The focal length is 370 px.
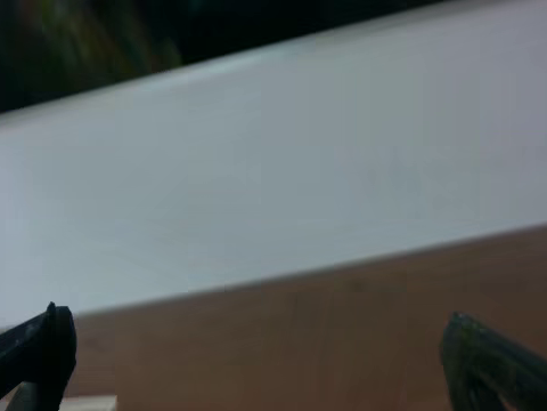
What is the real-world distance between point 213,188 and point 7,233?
380 mm

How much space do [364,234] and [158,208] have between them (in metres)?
0.348

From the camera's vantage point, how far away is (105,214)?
61.7 centimetres

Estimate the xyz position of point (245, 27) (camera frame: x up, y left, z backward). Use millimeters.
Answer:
(285, 45, -590)

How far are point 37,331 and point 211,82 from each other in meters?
0.533

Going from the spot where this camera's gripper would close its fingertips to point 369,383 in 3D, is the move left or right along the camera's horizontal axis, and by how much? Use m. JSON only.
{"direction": "right", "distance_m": 0.104}

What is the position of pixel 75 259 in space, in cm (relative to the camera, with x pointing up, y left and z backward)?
(-9.6, 35.2, -64.1)

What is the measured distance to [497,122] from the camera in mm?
580

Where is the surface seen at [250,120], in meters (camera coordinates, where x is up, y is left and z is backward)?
(0.133, 0.037, -0.578)

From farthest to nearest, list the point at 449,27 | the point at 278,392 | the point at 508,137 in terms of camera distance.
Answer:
1. the point at 508,137
2. the point at 449,27
3. the point at 278,392

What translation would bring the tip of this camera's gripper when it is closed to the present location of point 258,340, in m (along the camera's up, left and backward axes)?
(-0.145, 0.017, -0.397)

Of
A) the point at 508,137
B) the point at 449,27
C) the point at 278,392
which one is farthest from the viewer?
the point at 508,137

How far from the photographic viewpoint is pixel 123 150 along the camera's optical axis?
0.588 m

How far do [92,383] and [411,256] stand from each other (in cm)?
51.4

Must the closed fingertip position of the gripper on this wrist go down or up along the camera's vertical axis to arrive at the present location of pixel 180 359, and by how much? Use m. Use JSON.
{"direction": "down", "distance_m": 0.170}

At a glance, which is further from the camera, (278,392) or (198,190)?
(198,190)

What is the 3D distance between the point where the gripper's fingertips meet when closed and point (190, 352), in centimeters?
44.7

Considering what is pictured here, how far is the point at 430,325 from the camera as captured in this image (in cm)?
45.2

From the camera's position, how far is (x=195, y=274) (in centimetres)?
64.9

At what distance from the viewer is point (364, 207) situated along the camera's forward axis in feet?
2.024

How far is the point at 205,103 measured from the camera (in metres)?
0.571

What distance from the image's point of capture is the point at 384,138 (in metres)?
0.587

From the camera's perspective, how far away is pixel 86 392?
1.504ft

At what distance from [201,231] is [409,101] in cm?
39.2

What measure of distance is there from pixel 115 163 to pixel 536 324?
609 millimetres

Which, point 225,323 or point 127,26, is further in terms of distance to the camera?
point 127,26
